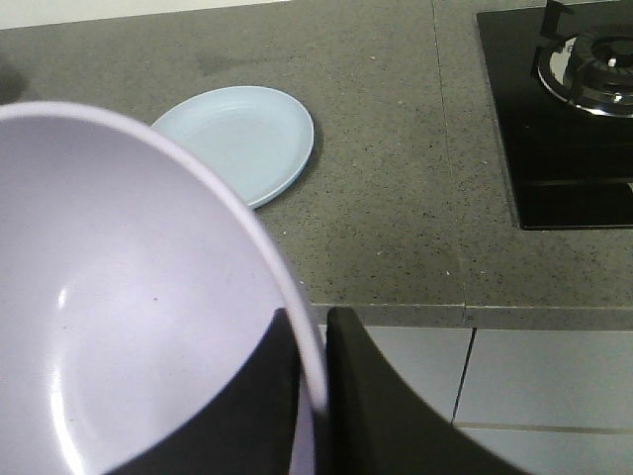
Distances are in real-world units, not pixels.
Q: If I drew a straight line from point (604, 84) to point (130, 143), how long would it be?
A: It comes to 0.596 m.
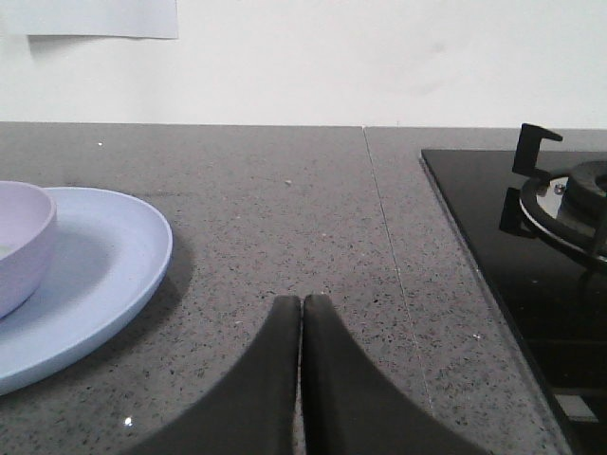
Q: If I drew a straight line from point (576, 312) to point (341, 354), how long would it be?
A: It comes to 0.264 m.
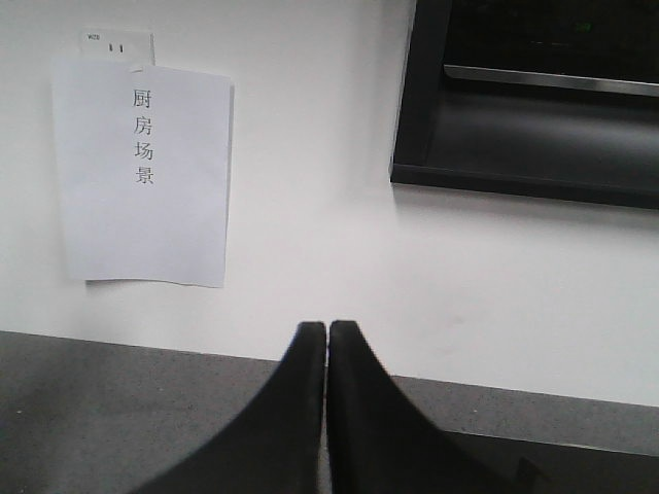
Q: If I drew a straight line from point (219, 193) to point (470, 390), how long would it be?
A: It comes to 0.439 m.
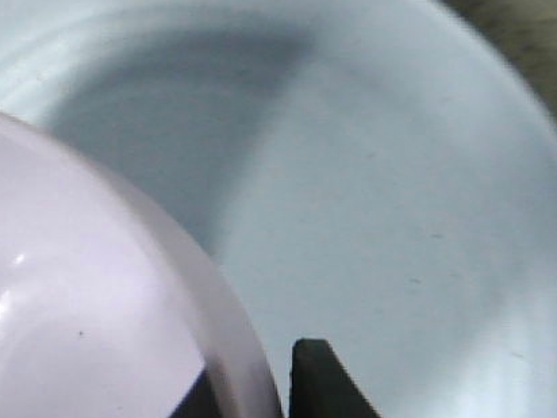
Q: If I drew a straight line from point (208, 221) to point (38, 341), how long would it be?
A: It comes to 0.052 m.
